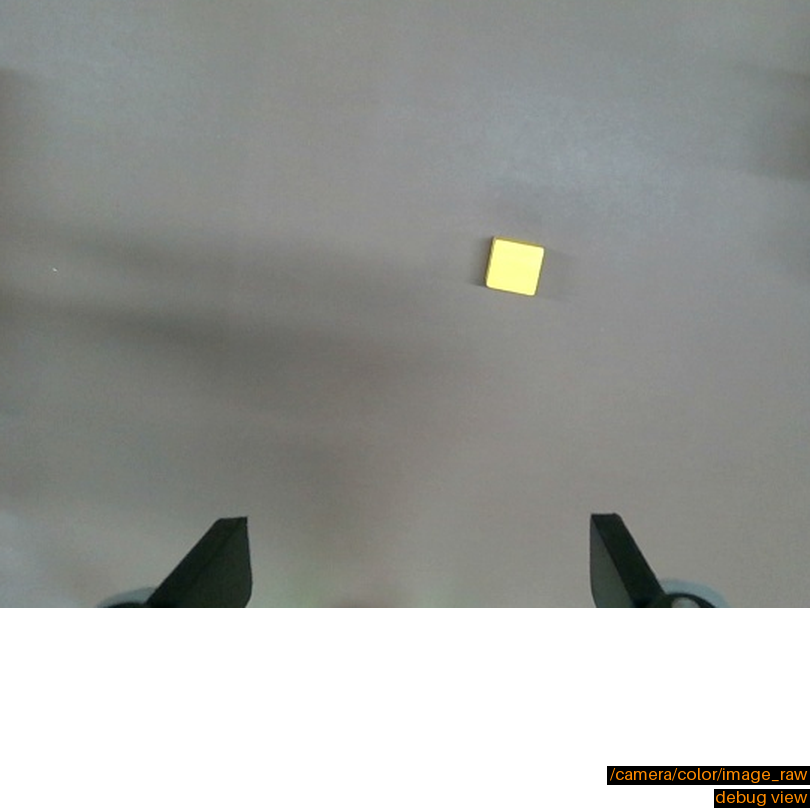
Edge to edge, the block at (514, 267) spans 2.1 in.
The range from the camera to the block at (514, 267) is 22.8 in.
